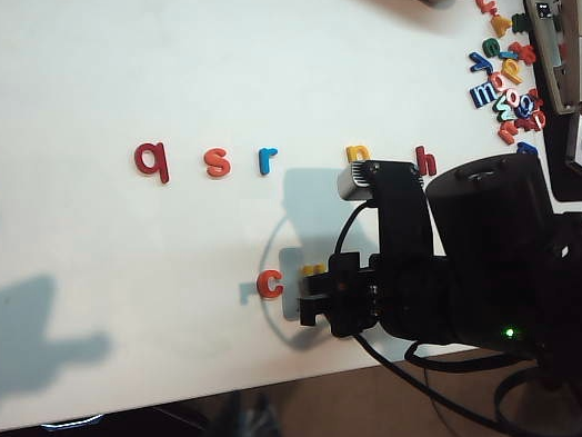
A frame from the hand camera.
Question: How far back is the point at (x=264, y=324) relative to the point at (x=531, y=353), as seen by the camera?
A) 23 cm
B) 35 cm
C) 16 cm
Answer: C

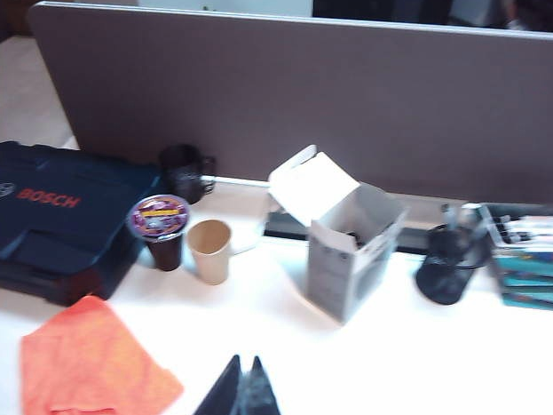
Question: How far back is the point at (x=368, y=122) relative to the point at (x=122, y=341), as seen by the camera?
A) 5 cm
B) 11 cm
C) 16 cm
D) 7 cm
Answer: B

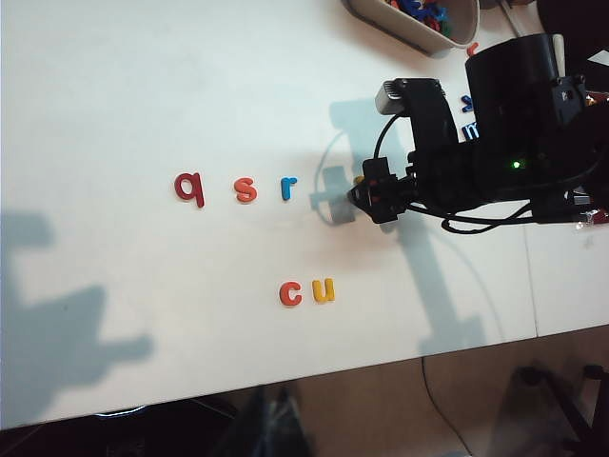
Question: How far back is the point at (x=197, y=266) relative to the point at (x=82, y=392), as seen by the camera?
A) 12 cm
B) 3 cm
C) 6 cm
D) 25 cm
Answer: C

